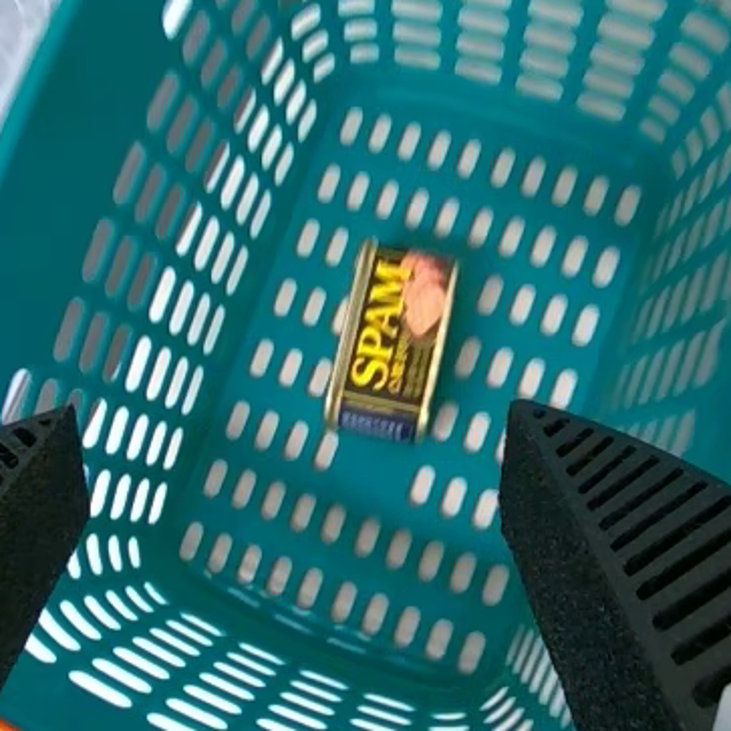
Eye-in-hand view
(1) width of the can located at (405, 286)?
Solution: 49 millimeters
